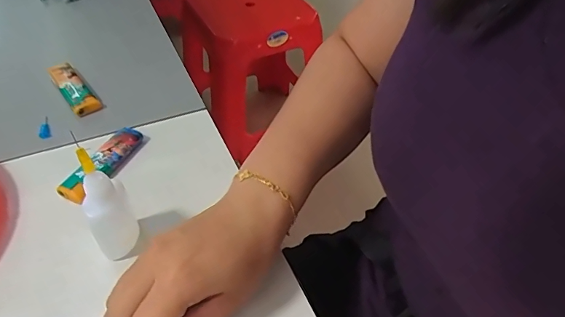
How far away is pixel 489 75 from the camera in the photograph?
17.3 cm

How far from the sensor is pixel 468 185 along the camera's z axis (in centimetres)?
17.6

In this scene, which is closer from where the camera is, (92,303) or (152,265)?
(152,265)

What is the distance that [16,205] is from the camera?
322mm

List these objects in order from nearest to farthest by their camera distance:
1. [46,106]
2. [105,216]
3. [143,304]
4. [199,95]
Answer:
[143,304] → [105,216] → [46,106] → [199,95]

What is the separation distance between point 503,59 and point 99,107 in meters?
0.343

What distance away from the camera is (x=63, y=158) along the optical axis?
36.4 cm

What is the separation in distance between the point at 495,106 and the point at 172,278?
17.2 cm

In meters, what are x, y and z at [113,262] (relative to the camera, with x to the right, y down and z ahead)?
(-0.116, 0.072, 0.293)

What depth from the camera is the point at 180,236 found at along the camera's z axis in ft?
0.779

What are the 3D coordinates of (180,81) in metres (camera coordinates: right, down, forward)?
(-0.326, -0.249, 1.369)

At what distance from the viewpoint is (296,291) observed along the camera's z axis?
0.275m

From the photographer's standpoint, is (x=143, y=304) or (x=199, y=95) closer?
(x=143, y=304)

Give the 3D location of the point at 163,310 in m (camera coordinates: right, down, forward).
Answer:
(-0.060, 0.077, 0.215)

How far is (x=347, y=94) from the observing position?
350 millimetres

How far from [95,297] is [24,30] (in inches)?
22.30

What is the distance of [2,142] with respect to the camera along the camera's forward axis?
1024 millimetres

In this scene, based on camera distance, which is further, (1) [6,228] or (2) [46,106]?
(2) [46,106]

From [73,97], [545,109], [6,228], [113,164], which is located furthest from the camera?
[73,97]

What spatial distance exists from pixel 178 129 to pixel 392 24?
208 mm

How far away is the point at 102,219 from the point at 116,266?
4.9 centimetres

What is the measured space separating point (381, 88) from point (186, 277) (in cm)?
14.3

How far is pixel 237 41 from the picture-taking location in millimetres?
1068
